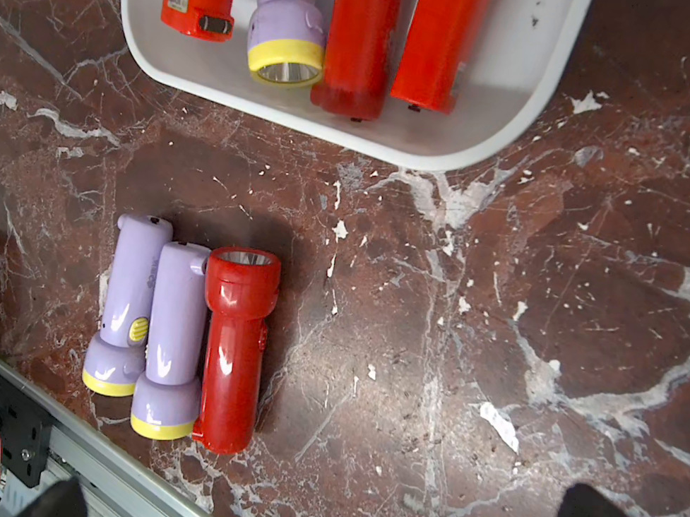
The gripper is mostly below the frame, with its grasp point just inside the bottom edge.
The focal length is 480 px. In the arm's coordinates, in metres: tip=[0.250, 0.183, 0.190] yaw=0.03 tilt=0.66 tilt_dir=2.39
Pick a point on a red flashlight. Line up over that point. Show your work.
Red flashlight: at (244, 272)
Going straight down, the gripper lands at: (483, 324)
Offset right in the image ≈ -0.129 m
Offset up in the image ≈ 0.022 m
Image right, in the arm's axes = (cos(yaw), sin(yaw)) = (cos(0.03), sin(0.03)) = (1.000, 0.030)
Image up, in the arm's axes = (-sin(yaw), cos(yaw)) = (-0.030, 1.000)
Move = offset right * image right + offset up * image up = -0.129 * (1.000, 0.030) + 0.022 * (-0.030, 1.000) = (-0.130, 0.018) m
New position = tip + move = (0.250, 0.183) + (-0.130, 0.018) = (0.120, 0.201) m
Length of the move = sqrt((-0.130)^2 + 0.018^2) = 0.131 m
Lined up already (within 0.02 m)? 0.131 >= 0.02, so no
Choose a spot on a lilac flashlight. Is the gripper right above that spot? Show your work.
Lilac flashlight: at (113, 366)
Going straight down, the gripper lands at: (483, 324)
Offset right in the image ≈ -0.242 m
Offset up in the image ≈ -0.046 m
Image right, in the arm's axes = (cos(yaw), sin(yaw)) = (cos(0.03), sin(0.03)) = (1.000, 0.030)
Image up, in the arm's axes = (-sin(yaw), cos(yaw)) = (-0.030, 1.000)
Move = offset right * image right + offset up * image up = -0.242 * (1.000, 0.030) + (-0.046) * (-0.030, 1.000) = (-0.241, -0.053) m
New position = tip + move = (0.250, 0.183) + (-0.241, -0.053) = (0.009, 0.130) m
Length of the move = sqrt((-0.241)^2 + (-0.053)^2) = 0.247 m
Lined up (within 0.02 m)? 0.247 >= 0.02, so no
